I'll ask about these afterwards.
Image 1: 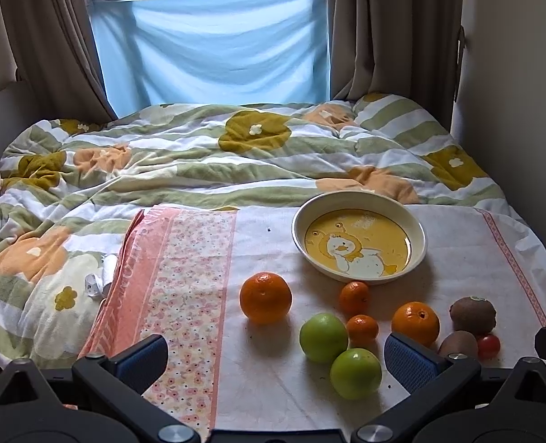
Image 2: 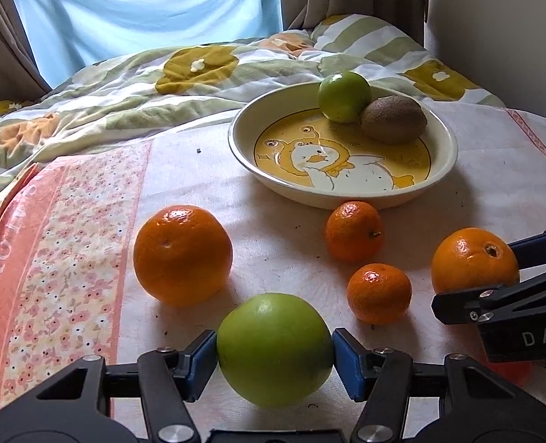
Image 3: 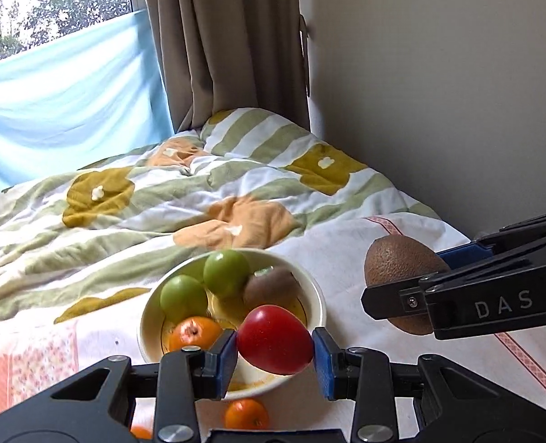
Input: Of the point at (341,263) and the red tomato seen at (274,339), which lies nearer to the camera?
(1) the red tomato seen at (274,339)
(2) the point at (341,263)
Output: 1
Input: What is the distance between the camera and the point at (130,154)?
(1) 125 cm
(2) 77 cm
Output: 1
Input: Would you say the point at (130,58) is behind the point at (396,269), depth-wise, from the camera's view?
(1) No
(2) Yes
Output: 2
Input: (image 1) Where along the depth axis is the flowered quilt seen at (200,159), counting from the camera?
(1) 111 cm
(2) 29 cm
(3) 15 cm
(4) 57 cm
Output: 1
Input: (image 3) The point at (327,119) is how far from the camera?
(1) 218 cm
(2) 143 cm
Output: 2
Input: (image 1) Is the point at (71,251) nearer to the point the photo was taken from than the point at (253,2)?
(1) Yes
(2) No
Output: 1
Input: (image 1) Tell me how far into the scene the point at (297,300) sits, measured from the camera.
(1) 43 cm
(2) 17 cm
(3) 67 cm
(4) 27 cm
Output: 1
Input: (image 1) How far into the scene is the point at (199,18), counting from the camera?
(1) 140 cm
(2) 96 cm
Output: 1
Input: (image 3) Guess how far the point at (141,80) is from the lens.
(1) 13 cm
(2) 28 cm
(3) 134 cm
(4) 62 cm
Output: 3
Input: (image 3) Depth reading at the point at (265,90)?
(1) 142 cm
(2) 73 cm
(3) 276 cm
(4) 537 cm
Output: 1
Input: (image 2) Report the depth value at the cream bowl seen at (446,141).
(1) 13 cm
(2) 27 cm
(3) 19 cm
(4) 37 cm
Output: 2
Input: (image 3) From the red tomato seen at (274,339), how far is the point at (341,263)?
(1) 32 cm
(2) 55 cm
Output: 1
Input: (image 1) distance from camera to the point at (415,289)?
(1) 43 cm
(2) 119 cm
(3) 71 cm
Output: 1
